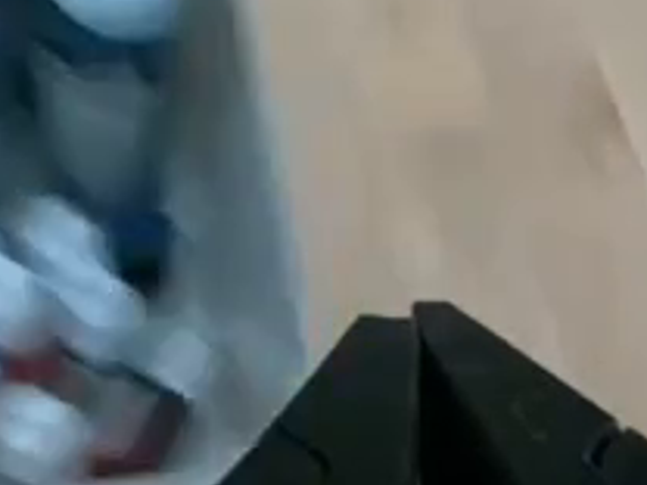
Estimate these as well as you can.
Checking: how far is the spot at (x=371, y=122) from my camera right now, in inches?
13.3 inches

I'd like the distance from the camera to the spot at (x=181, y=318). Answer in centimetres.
28.0 centimetres

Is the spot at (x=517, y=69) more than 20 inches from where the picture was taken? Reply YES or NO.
NO

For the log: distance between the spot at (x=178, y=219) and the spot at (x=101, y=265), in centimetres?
4.5 centimetres

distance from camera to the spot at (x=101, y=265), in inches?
10.0 inches

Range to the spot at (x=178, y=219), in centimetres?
29.4 centimetres

